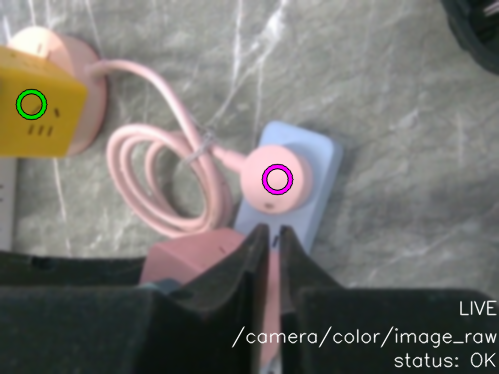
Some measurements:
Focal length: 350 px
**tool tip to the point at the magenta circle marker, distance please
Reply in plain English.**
Straight-line range from the fingertips to the point at the magenta circle marker: 3.5 cm.

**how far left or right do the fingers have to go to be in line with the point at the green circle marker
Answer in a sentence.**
The horizontal offset in the image from the tool tip to the point at the green circle marker is 15.8 cm left.

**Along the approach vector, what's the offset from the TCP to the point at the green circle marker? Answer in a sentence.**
Along where the gripper points, the separation between its tips and the point at the green circle marker is 9.9 cm.

